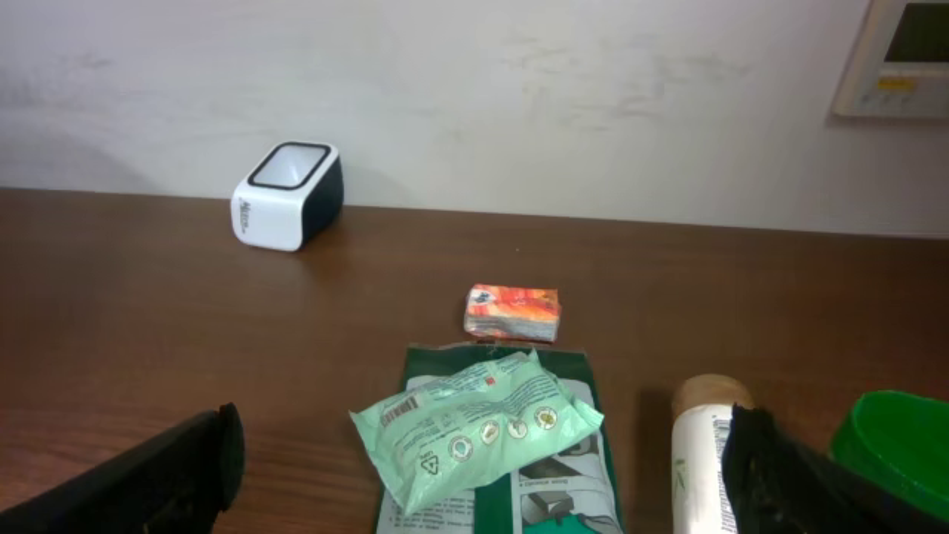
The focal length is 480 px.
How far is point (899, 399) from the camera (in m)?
0.220
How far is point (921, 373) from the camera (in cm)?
36.7
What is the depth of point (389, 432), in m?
0.266
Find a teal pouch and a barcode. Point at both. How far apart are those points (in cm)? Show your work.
Teal pouch: pixel (460, 430), depth ≈ 25.6 cm
Barcode: pixel (407, 405), depth ≈ 27.9 cm
Gap in the image plane ≈ 3.2 cm
Depth gap = 27.9 - 25.6 = 2.3 cm
Total distance = sqrt(gap in the image plane^2 + depth gap^2) = sqrt(3.2^2 + 2.3^2) = 3.9 cm
